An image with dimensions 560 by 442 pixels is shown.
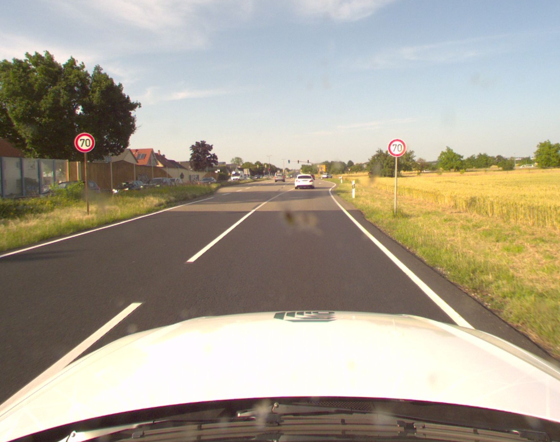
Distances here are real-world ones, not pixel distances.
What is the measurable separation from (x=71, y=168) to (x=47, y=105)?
238 inches

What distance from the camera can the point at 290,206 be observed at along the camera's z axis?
17.0 meters

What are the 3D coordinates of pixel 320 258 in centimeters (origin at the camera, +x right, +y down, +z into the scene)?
(74, 64, 671)

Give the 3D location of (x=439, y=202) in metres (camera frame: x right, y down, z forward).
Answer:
(7.64, -0.89, 17.40)

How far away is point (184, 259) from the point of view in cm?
696

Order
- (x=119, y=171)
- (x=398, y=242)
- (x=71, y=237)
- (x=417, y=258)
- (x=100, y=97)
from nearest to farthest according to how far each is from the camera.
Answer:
(x=417, y=258)
(x=398, y=242)
(x=71, y=237)
(x=100, y=97)
(x=119, y=171)

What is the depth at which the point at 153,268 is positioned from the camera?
6.32m

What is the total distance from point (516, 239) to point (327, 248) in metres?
3.81

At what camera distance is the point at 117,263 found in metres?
6.73

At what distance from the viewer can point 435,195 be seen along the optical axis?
18083 mm

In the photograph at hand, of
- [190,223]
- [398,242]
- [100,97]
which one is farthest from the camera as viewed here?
[100,97]

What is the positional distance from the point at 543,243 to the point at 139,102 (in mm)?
48177

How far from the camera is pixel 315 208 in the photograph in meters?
16.1

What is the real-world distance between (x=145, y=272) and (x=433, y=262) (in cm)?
471

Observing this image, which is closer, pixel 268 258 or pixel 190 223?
pixel 268 258

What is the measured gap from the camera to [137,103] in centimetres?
4670

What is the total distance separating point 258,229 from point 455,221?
18.6 feet

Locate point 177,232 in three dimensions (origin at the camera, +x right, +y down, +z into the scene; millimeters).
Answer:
(-2684, 265, 10084)

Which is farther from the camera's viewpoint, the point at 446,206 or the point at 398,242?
the point at 446,206

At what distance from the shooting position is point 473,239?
25.8 ft

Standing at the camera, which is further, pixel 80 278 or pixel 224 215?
pixel 224 215

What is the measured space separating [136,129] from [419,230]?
4271 centimetres

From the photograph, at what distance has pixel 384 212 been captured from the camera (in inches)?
525
